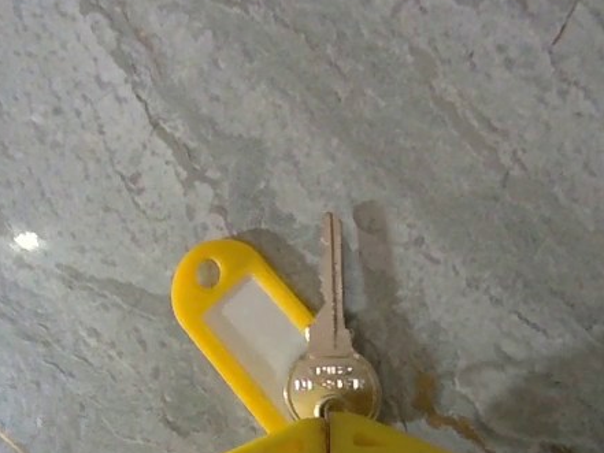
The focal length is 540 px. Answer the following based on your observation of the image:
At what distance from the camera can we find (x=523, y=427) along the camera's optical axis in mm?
92

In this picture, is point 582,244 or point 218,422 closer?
point 582,244

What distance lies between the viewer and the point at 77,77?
12.7cm

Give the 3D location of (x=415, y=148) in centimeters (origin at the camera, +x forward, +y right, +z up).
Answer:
(10.1, 2.1, 1.5)

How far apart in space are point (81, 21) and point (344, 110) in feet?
0.224

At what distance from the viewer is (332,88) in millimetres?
107

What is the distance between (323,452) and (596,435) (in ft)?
0.160

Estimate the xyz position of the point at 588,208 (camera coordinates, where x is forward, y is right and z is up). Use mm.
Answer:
(90, 50, 3)

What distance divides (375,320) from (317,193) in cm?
2.7

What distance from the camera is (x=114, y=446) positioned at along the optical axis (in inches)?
4.70

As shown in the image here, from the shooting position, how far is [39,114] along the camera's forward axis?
0.427ft

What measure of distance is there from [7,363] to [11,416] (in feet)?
0.042

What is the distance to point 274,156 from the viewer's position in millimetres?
110

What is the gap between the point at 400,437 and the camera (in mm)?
80

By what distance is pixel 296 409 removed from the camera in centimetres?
10.3

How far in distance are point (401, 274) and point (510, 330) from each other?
0.86 inches

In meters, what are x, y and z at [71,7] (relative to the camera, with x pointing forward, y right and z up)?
(0.128, -0.054, 0.051)

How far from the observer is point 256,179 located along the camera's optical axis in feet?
0.364

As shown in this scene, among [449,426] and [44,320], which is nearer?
[449,426]
